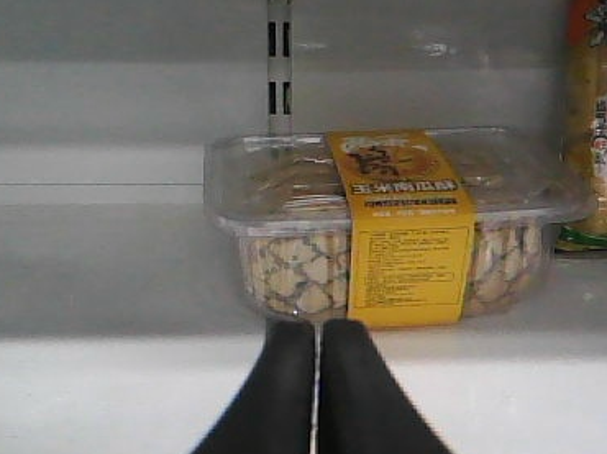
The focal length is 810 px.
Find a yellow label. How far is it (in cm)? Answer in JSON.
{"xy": [412, 210], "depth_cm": 47.2}
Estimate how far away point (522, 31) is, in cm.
65.1
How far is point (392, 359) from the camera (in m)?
0.489
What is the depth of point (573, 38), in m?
0.617
